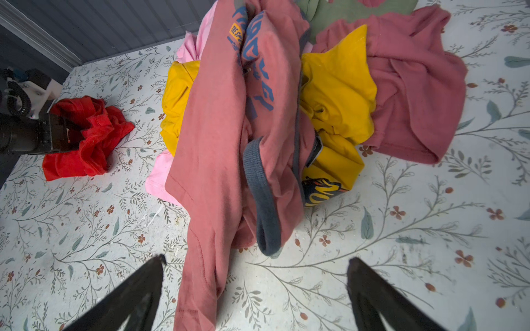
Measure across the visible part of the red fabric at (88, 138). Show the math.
Actual size ≈ 16.0 cm
Edges: (84, 175), (94, 98)
Apparent size = sqrt((94 - 84)^2 + (175 - 98)^2) = 78 px
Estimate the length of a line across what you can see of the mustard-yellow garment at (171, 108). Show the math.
Actual size ≈ 14.1 cm
Edges: (163, 140), (185, 63)
Apparent size = sqrt((185 - 163)^2 + (140 - 63)^2) = 80 px
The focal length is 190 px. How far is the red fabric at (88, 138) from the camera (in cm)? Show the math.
Depth = focal length * actual size / apparent size = 190 * 16.0 / 78 = 39.0 cm
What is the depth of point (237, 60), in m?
0.197
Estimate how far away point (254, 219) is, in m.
0.224
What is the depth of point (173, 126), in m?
0.340
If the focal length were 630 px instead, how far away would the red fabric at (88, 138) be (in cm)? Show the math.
Depth = focal length * actual size / apparent size = 630 * 16.0 / 78 = 129.2 cm
